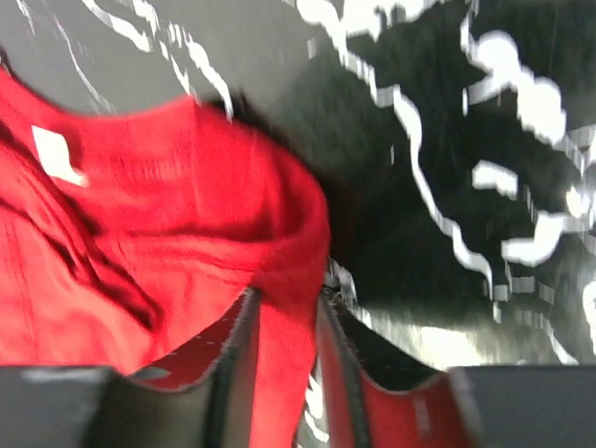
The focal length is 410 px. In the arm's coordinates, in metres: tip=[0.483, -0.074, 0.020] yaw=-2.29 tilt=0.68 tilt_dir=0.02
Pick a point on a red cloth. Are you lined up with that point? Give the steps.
Red cloth: at (110, 271)
Going straight down, the gripper lands at: (287, 297)
Error right in the picture ≈ -0.092 m
Error up in the picture ≈ -0.007 m, ignoring height (the point only appears above the landing spot because of the viewpoint)
Picture right, in the arm's axes = (cos(yaw), sin(yaw)) = (cos(-2.29), sin(-2.29)) = (-0.659, -0.752)
Picture up, in the arm's axes = (-sin(yaw), cos(yaw)) = (0.752, -0.659)
Move = error right * picture right + error up * picture up = -0.092 * (-0.659, -0.752) + (-0.007) * (0.752, -0.659) = (0.055, 0.074) m
New position = tip + move = (0.483, -0.074) + (0.055, 0.074) = (0.538, 0.000) m
Length of the move = sqrt(0.055^2 + 0.074^2) = 0.092 m
Lined up (within 0.02 m)? 0.092 >= 0.02, so no
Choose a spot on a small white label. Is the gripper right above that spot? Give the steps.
Small white label: at (51, 144)
Going straight down, the gripper lands at: (287, 297)
Error right in the picture ≈ -0.116 m
Error up in the picture ≈ 0.049 m
Picture right, in the arm's axes = (cos(yaw), sin(yaw)) = (cos(-2.29), sin(-2.29)) = (-0.659, -0.752)
Picture up, in the arm's axes = (-sin(yaw), cos(yaw)) = (0.752, -0.659)
Move = error right * picture right + error up * picture up = -0.116 * (-0.659, -0.752) + 0.049 * (0.752, -0.659) = (0.113, 0.055) m
New position = tip + move = (0.483, -0.074) + (0.113, 0.055) = (0.596, -0.019) m
Length of the move = sqrt(0.113^2 + 0.055^2) = 0.126 m
Lined up (within 0.02 m)? 0.126 >= 0.02, so no
